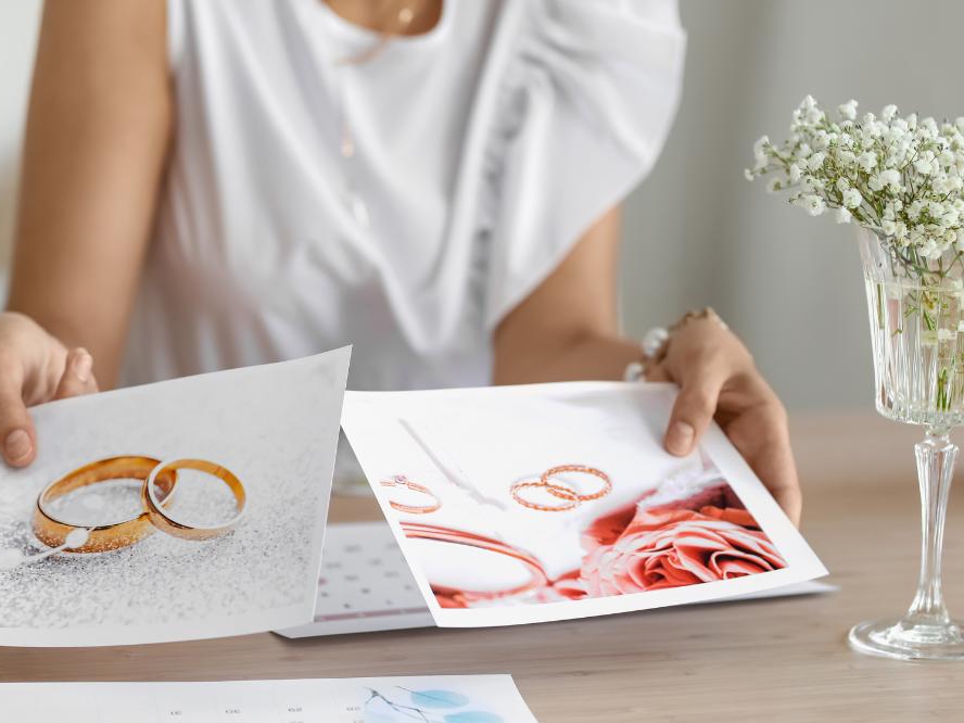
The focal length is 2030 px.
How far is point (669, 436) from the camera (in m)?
1.077
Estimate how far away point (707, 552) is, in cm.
101.9
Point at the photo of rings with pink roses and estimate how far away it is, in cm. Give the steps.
Location: (567, 505)
Opposite edges: (363, 466), (821, 563)
Size in the image = √((821 - 363)² + (563 - 466)²) = 468 px
True size ≈ 23.7 cm
Depth = focal length · true size / size in the image = 2030 · 23.7 / 468 = 102.8 cm
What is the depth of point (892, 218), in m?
0.933
